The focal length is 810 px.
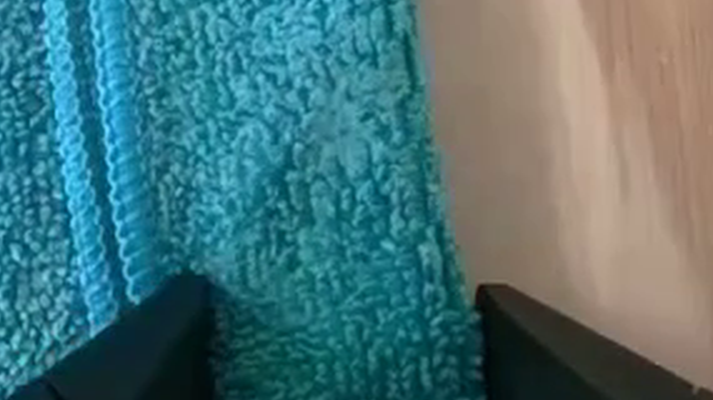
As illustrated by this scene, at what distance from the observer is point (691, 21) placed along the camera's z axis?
11.9 centimetres

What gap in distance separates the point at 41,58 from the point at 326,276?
0.159 feet

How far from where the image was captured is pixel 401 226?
0.348 ft

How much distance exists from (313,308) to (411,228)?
0.016 metres

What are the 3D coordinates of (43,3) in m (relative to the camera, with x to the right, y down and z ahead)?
(-0.043, -0.027, 0.107)

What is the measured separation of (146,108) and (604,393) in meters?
0.066

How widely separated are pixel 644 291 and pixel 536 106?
2.9 centimetres

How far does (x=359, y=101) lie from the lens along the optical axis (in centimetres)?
10.8

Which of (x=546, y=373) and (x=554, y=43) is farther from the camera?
(x=554, y=43)

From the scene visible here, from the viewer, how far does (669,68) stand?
0.118 meters

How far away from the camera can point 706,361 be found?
0.365ft

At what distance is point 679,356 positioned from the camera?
11.1 cm

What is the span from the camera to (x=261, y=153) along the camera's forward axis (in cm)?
10.7

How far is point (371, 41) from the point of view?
0.109 metres

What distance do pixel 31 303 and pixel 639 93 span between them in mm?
88

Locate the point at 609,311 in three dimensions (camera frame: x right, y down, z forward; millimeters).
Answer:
(33, 15, 111)

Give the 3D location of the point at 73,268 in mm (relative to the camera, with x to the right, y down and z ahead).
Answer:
(-37, 9, 103)

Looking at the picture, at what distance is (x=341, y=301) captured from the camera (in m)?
0.104

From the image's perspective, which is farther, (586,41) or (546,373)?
(586,41)

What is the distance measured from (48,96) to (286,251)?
1.50 inches
